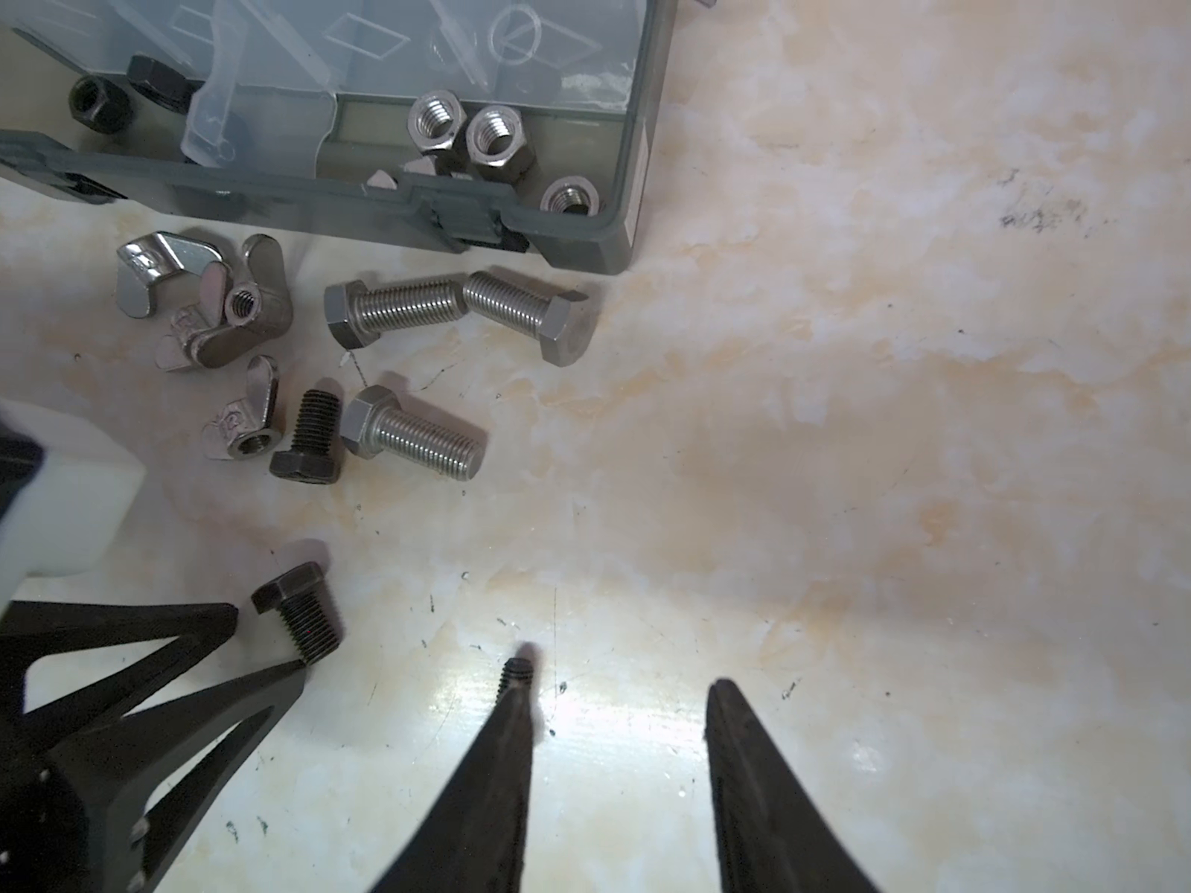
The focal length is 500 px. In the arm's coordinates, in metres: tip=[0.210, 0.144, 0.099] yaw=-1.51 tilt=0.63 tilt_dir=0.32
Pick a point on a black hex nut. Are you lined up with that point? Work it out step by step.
Black hex nut: at (99, 103)
Where the gripper would land if lowered straight down: (673, 620)
Error right in the picture ≈ -0.267 m
Error up in the picture ≈ 0.213 m
Picture right, in the arm's axes = (cos(yaw), sin(yaw)) = (cos(-1.51), sin(-1.51)) = (0.061, -0.998)
Picture up, in the arm's axes = (-sin(yaw), cos(yaw)) = (0.998, 0.061)
Move = error right × picture right + error up × picture up = -0.267 × (0.061, -0.998) + 0.213 × (0.998, 0.061) = (0.196, 0.279) m
Goal = tip + move = (0.210, 0.144) + (0.196, 0.279) = (0.406, 0.423) m
Length of the move = √(0.196² + 0.279²) = 0.341 m
Lined up (within 0.02 m)? 0.341 ≥ 0.02, so no
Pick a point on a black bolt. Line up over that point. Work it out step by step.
Black bolt: at (307, 463)
Where the gripper would land if lowered straight down: (673, 620)
Error right in the picture ≈ -0.140 m
Error up in the picture ≈ 0.054 m
Picture right, in the arm's axes = (cos(yaw), sin(yaw)) = (cos(-1.51), sin(-1.51)) = (0.061, -0.998)
Picture up, in the arm's axes = (-sin(yaw), cos(yaw)) = (0.998, 0.061)
Move = error right × picture right + error up × picture up = -0.140 × (0.061, -0.998) + 0.054 × (0.998, 0.061) = (0.045, 0.143) m
Goal = tip + move = (0.210, 0.144) + (0.045, 0.143) = (0.255, 0.287) m
Length of the move = √(0.045² + 0.143²) = 0.150 m
Already lined up (within 0.02 m)? 0.150 ≥ 0.02, so no
